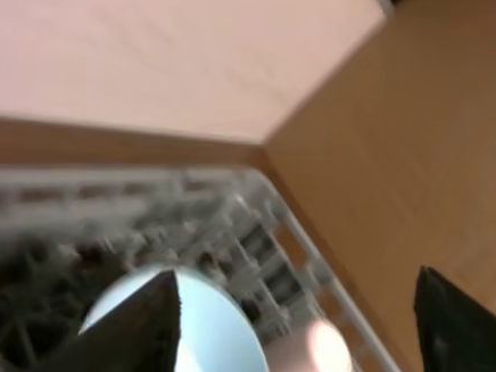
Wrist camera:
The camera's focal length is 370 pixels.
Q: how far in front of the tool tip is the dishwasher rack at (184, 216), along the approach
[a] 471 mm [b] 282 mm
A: [b] 282 mm
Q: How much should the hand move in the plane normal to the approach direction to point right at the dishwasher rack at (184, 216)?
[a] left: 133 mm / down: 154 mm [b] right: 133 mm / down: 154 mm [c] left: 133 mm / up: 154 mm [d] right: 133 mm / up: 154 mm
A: [a] left: 133 mm / down: 154 mm
